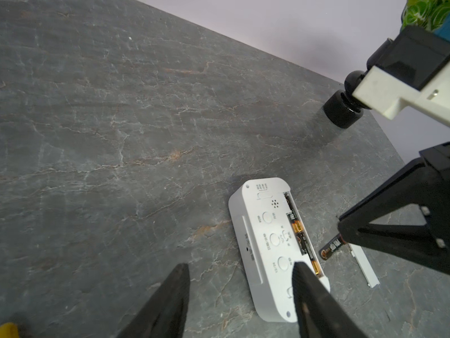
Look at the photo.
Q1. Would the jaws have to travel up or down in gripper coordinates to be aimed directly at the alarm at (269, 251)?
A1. down

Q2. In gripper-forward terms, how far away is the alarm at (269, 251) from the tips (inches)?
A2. 2.9 in

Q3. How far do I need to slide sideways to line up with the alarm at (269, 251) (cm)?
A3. 3.3 cm to the right

